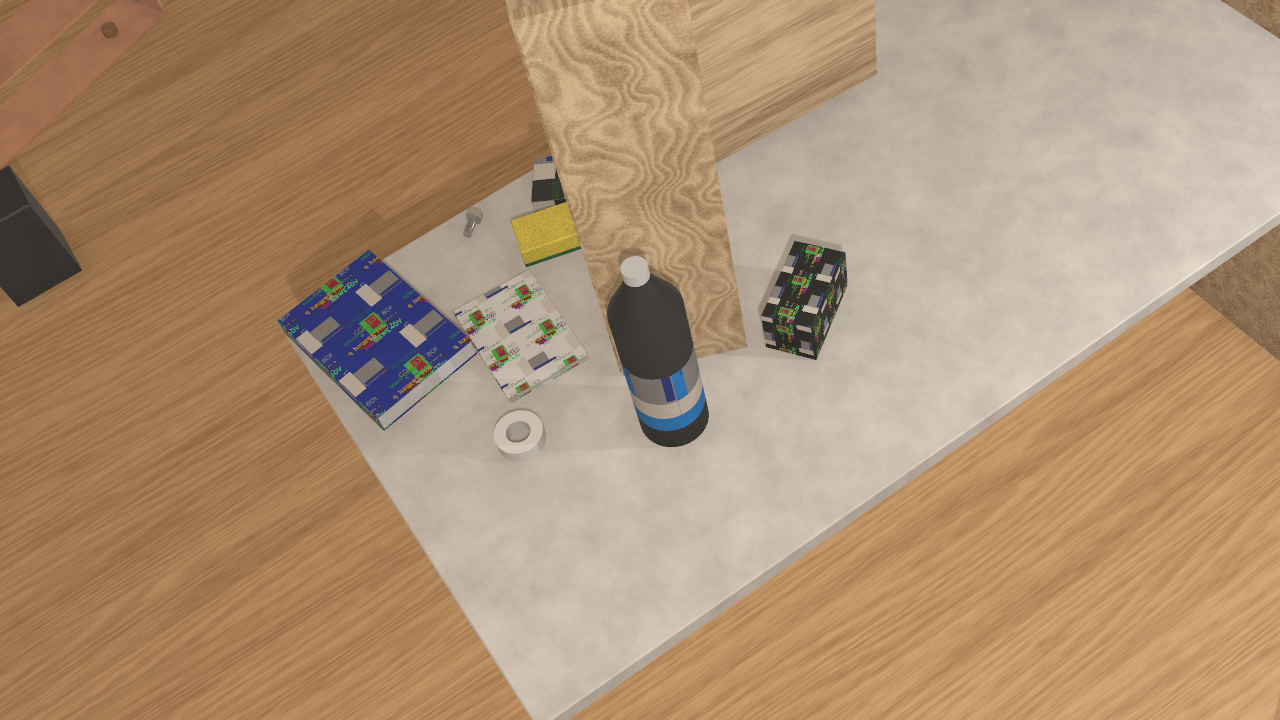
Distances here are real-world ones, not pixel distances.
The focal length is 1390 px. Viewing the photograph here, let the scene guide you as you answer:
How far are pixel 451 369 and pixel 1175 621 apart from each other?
1176 mm

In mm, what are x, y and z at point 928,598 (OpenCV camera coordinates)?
(460, 380, 2211)

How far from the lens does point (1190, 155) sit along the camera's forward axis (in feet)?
6.053

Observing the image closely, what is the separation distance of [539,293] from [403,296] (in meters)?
0.186

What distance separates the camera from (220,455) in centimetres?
259.0

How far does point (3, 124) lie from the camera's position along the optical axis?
3.205 metres

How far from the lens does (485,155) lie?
2911 mm

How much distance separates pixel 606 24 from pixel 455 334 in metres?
0.630

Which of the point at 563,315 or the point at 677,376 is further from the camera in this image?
the point at 563,315

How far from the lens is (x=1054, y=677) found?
2.108m

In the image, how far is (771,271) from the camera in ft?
6.068

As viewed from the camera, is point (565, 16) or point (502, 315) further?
point (502, 315)

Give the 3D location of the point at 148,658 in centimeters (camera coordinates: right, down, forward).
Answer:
(-84.3, 51.2, 237.6)

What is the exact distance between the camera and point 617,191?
150.8 centimetres

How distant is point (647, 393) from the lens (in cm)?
162.5

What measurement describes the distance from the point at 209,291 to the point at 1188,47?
6.198 ft

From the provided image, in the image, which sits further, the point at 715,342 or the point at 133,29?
the point at 133,29
